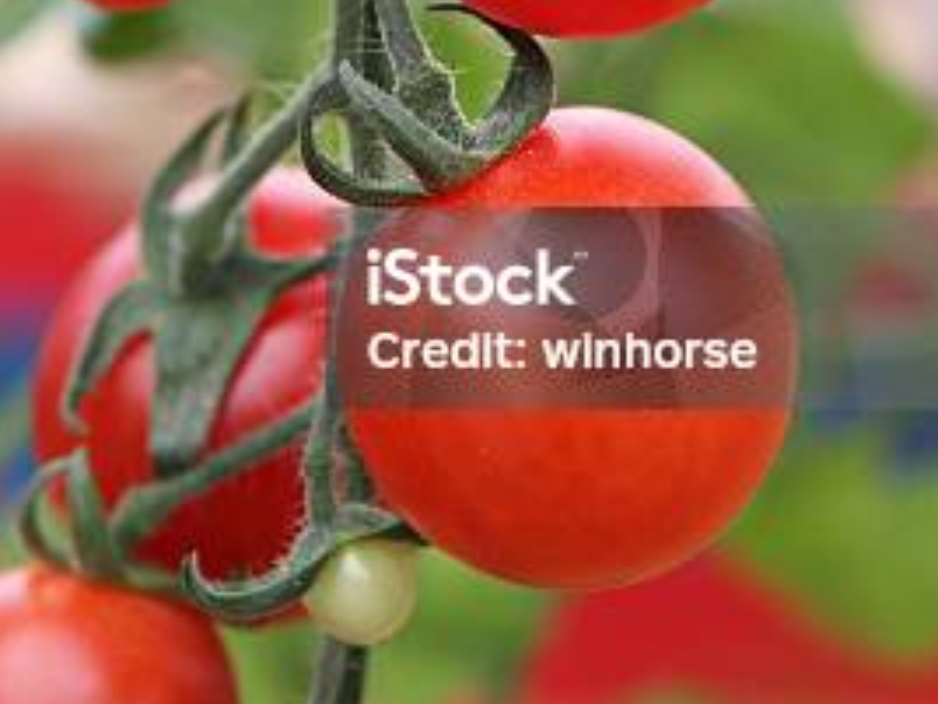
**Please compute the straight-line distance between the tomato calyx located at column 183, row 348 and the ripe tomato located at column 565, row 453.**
41 millimetres

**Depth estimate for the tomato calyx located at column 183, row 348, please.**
306 millimetres

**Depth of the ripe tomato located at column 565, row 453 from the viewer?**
274 millimetres

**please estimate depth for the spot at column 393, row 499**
278 millimetres

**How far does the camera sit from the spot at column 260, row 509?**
306 millimetres

